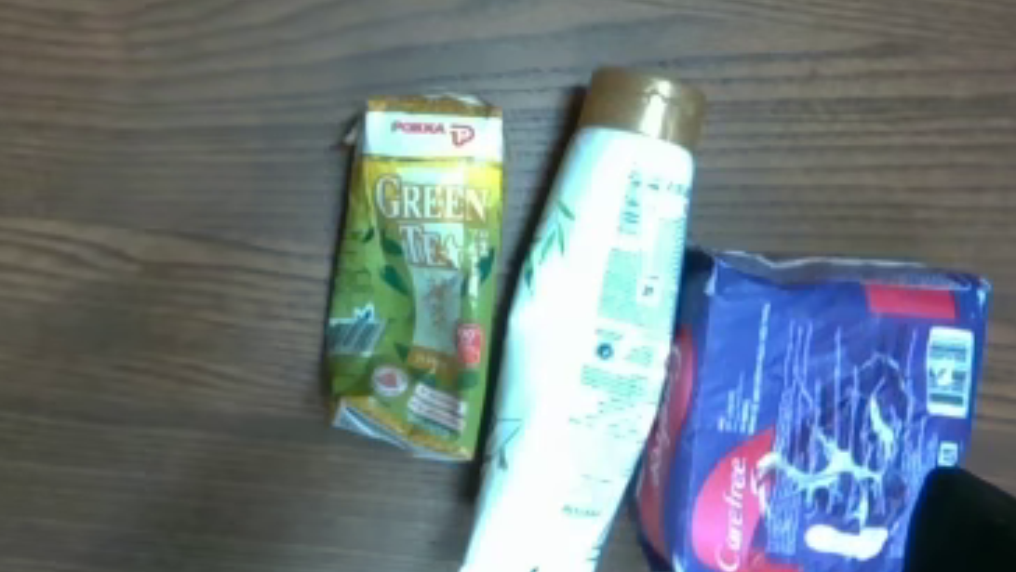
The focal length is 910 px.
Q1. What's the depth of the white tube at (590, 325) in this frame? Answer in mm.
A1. 355 millimeters

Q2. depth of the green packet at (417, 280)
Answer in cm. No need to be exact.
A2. 34 centimeters

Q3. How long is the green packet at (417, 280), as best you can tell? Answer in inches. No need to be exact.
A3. 5 inches

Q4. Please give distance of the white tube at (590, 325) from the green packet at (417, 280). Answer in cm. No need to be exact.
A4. 7 centimeters

